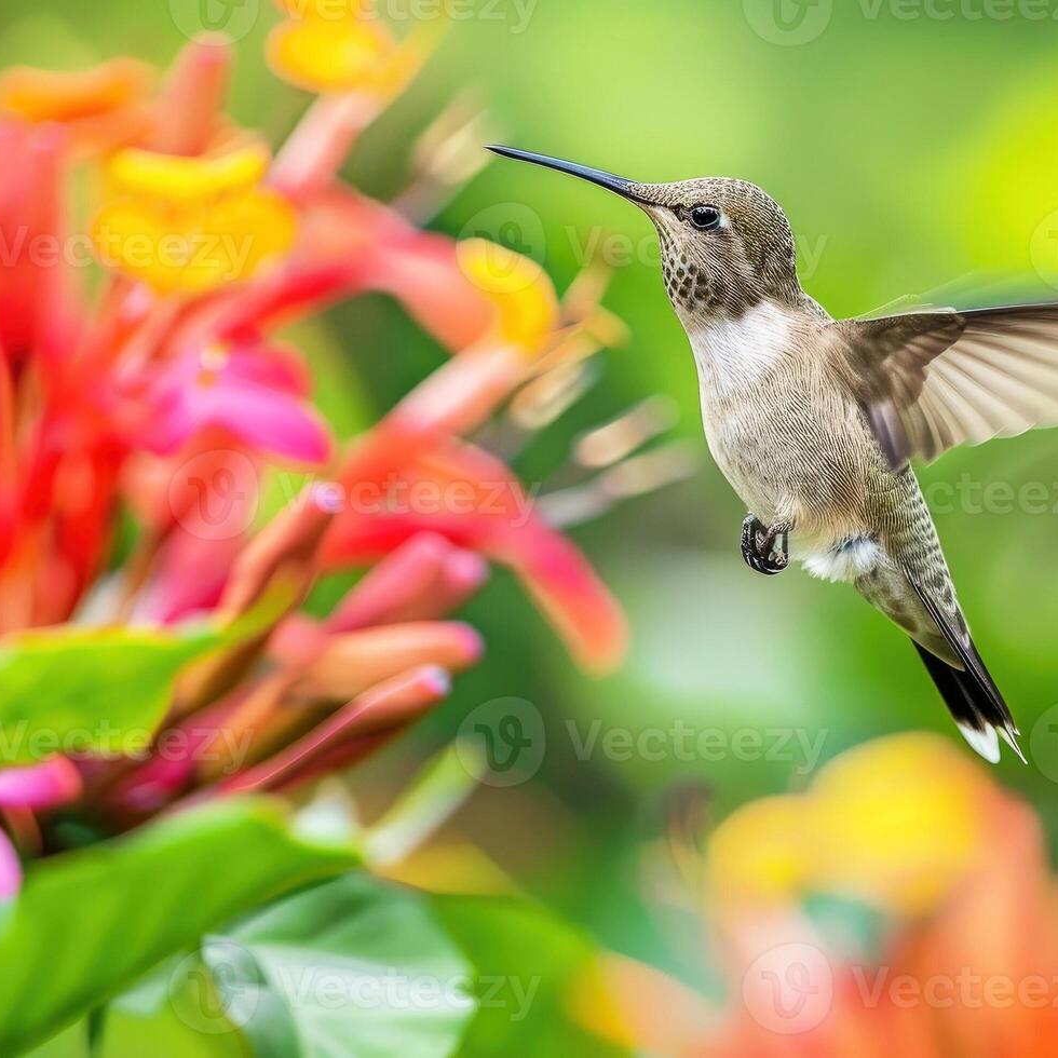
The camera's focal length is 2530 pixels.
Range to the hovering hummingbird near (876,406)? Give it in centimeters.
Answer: I'd estimate 30.4 cm.
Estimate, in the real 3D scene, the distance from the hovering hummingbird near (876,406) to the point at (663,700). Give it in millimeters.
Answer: Close to 120 mm.
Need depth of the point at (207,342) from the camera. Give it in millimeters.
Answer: It's 324 mm away.
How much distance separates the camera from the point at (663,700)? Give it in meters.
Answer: I'd say 0.414 m.
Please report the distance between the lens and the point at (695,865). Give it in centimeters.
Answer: About 37.5 cm from the camera.
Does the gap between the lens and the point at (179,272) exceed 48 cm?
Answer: no
